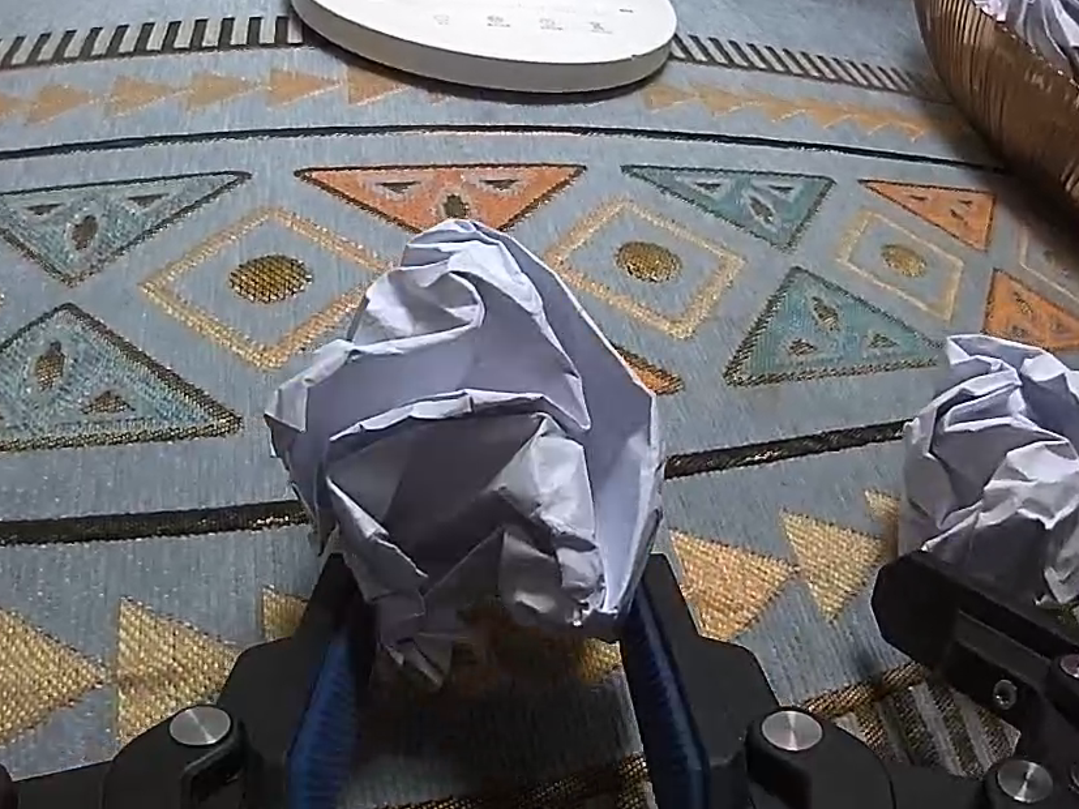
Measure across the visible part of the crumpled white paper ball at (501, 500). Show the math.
Actual span ≈ 5.2 cm
Endpoints: (378, 278), (574, 630)
Span in pixels = √((574 − 378)² + (630 − 278)²) = 403 px
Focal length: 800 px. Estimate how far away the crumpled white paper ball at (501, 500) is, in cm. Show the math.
Distance from the camera = focal length × actual span / span in pixels = 800 × 5.2 / 403 = 10.3 cm
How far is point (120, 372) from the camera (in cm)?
16.1
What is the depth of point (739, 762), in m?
0.073
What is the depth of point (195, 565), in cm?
13.5
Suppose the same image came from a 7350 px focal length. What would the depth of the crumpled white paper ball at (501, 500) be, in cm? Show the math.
Distance from the camera = focal length × actual span / span in pixels = 7350 × 5.2 / 403 = 94.8 cm
